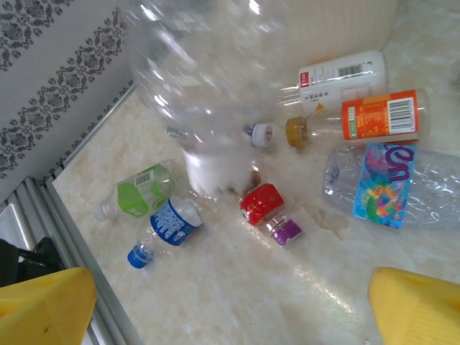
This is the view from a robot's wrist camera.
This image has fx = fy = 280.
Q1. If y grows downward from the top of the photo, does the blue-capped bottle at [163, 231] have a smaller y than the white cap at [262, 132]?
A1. no

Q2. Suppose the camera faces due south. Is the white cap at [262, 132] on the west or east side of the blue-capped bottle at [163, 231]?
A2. west

